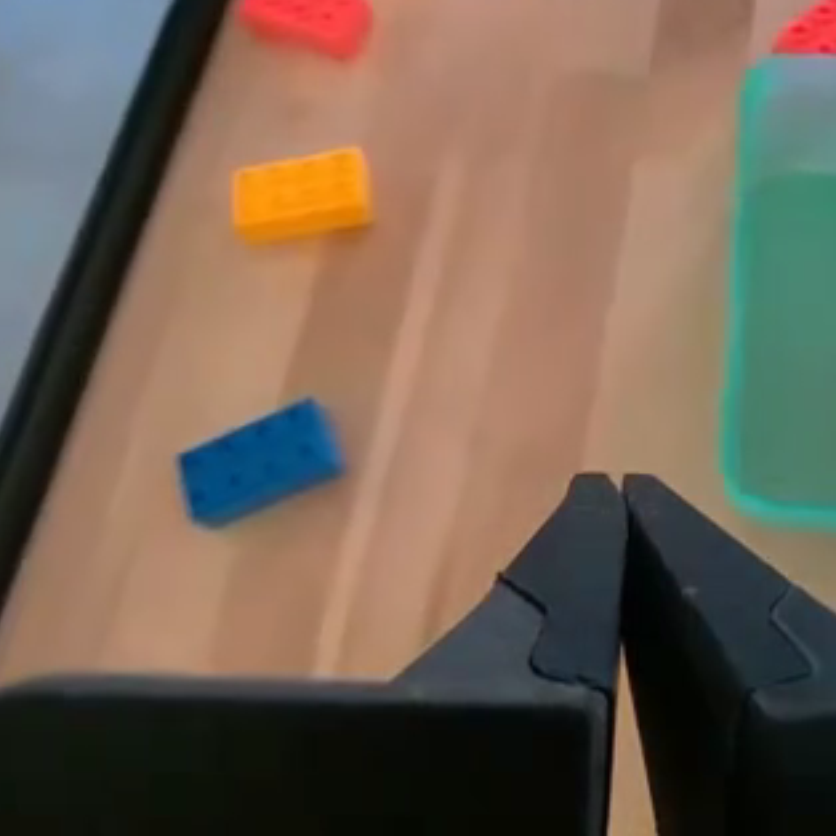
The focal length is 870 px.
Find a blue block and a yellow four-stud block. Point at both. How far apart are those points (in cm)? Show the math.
Blue block: pixel (275, 459), depth ≈ 36.3 cm
Yellow four-stud block: pixel (304, 195), depth ≈ 41.1 cm
Gap in the image plane ≈ 12.1 cm
Depth gap = 41.1 − 36.3 = 4.8 cm
Total distance = √(gap in the image plane² + depth gap²) = √(12.1² + 4.8²) = 13.0 cm
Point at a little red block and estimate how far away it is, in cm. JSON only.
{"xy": [304, 11], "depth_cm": 45.7}
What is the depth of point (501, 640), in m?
0.065
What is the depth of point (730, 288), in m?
0.387
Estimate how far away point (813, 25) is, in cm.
41.0
